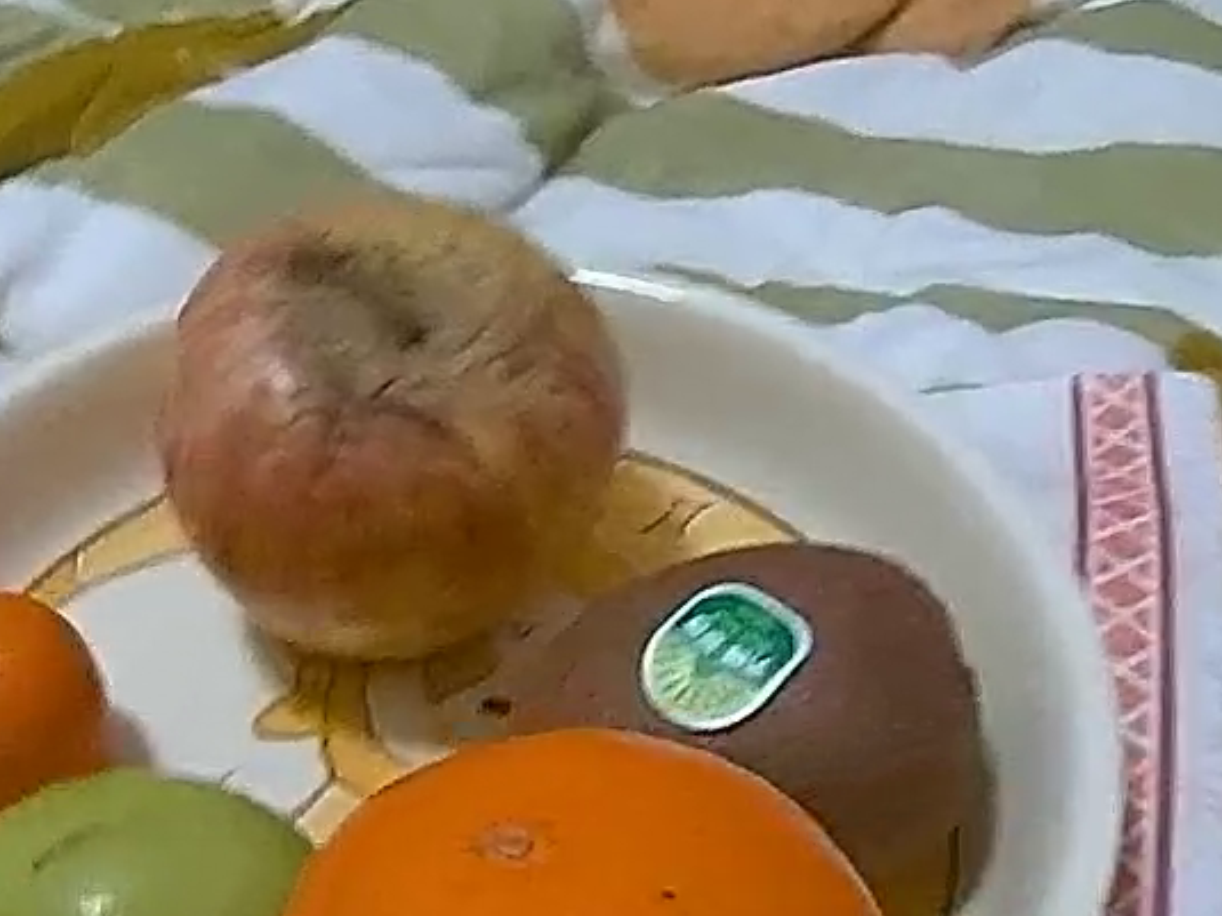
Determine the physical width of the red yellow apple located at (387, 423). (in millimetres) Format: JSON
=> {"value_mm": 67}
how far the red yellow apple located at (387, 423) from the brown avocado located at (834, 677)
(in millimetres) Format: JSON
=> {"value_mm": 70}
